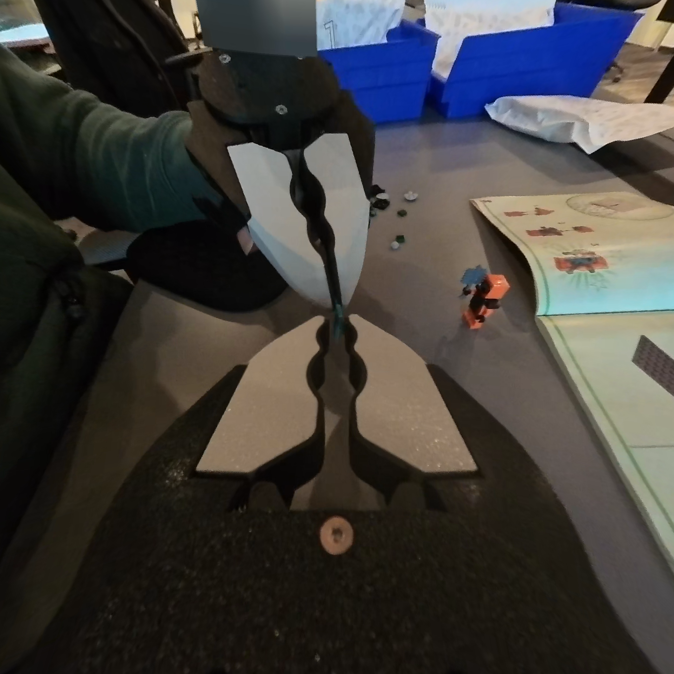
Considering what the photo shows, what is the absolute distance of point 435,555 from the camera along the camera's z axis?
0.047 m

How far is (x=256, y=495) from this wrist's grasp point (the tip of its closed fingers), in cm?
9.7

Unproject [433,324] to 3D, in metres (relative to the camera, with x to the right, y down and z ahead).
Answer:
(0.078, -0.010, 0.229)

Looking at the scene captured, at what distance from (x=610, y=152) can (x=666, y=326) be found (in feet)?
1.085

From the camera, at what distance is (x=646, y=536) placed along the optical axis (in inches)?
5.53

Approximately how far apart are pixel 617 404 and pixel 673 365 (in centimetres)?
5.7

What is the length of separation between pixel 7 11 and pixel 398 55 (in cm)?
565.5

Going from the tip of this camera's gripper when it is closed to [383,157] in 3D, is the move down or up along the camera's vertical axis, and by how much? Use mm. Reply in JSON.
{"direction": "up", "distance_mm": 257}

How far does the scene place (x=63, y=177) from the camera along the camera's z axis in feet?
0.886

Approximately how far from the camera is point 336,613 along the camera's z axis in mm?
41

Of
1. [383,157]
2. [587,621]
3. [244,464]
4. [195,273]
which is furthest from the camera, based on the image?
[383,157]

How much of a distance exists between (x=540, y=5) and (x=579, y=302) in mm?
705

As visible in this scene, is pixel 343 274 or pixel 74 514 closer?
pixel 343 274

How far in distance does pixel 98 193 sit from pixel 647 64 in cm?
538.2

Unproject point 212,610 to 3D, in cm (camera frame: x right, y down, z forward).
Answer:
(-1.8, 4.0, 4.1)

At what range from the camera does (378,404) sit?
0.080m

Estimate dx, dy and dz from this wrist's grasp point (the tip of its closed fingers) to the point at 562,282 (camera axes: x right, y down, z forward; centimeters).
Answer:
(17.5, -3.4, 7.5)

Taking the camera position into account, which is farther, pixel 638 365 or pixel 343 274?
pixel 638 365

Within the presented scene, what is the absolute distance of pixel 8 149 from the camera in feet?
0.787

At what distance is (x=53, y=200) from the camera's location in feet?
0.912

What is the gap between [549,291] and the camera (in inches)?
8.59

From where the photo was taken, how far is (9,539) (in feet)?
0.518

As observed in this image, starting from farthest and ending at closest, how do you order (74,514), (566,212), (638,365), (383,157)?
(383,157), (566,212), (638,365), (74,514)

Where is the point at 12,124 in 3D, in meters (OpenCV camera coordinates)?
(-0.270, -0.177, 0.236)

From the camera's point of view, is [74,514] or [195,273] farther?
[195,273]

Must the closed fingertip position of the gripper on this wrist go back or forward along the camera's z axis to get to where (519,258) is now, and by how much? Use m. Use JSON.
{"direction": "forward", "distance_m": 0.125}

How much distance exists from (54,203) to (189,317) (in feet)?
0.631
